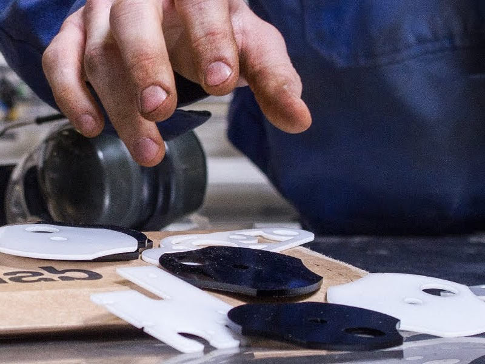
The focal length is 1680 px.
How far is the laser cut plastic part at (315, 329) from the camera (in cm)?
65.9
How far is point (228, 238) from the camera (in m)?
0.789
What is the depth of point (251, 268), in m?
0.710
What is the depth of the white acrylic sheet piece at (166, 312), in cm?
66.3
